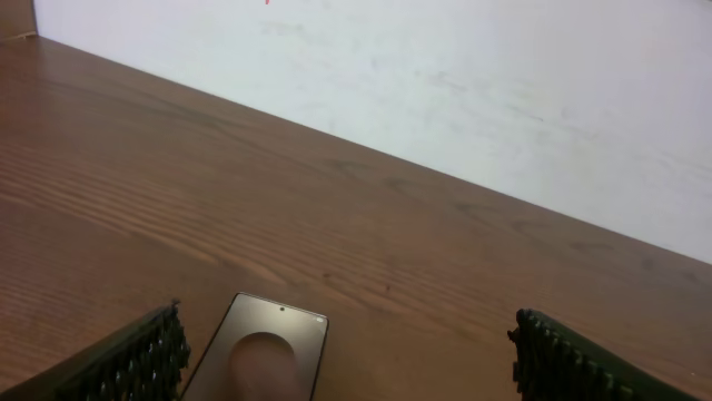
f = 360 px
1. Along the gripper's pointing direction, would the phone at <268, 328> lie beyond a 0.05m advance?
yes
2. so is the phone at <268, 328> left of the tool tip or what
yes
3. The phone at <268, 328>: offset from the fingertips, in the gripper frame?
0.066m left, 0.127m down, 0.125m forward
